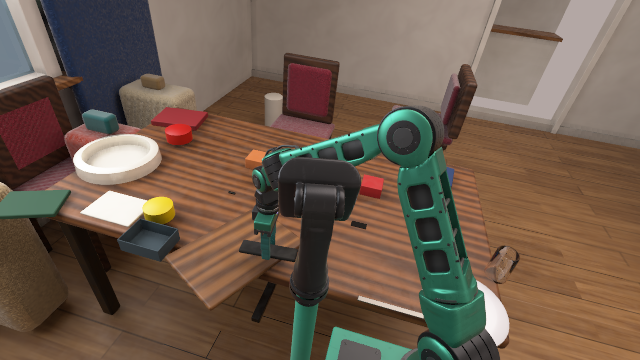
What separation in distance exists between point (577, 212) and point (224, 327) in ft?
9.372

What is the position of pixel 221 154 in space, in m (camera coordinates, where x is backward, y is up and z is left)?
(-1.590, 0.122, 0.471)

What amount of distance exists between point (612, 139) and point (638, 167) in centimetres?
52.3

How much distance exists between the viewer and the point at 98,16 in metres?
1.971

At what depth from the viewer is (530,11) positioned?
4420mm

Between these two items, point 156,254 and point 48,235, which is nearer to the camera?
point 156,254

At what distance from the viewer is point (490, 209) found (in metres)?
2.668

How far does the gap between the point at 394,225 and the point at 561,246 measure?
6.036 ft

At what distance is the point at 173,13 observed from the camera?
2.817 metres

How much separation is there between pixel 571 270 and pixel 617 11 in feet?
8.989

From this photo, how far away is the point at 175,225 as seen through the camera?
119.1 cm

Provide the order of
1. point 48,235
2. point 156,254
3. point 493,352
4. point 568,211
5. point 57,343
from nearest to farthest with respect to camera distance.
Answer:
point 493,352 → point 156,254 → point 57,343 → point 48,235 → point 568,211

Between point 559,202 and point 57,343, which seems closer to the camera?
point 57,343

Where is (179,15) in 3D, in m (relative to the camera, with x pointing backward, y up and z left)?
(-2.896, 1.433, 1.224)

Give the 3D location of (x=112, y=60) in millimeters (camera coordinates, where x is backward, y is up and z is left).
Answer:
(-2137, 768, 1334)

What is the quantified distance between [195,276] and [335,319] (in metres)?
0.999

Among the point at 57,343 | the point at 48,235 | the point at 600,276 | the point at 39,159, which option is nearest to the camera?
the point at 57,343

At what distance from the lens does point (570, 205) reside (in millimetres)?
2815

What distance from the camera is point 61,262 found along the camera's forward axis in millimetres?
1897

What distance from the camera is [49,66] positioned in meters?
1.840

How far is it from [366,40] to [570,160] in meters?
2.582

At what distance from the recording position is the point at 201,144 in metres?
1.646

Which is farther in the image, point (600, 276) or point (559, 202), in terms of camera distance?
point (559, 202)
